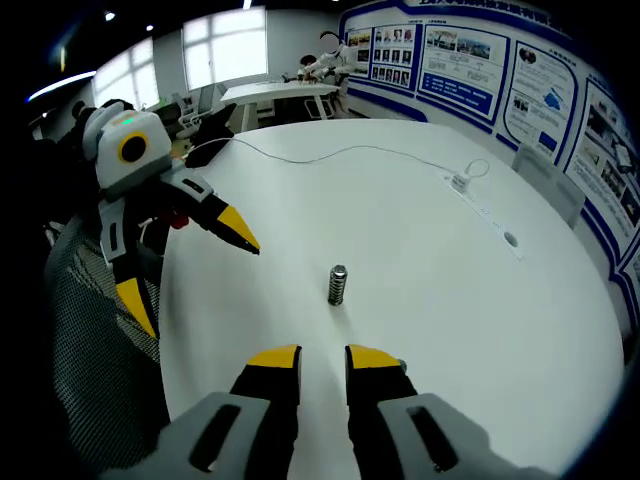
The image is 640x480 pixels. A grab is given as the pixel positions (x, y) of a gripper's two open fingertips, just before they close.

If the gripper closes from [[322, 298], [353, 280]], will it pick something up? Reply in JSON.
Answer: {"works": true}

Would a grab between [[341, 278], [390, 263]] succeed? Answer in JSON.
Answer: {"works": false, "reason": "finger_hits_object"}

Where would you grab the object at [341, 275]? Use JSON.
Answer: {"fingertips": [[318, 285], [355, 290]]}

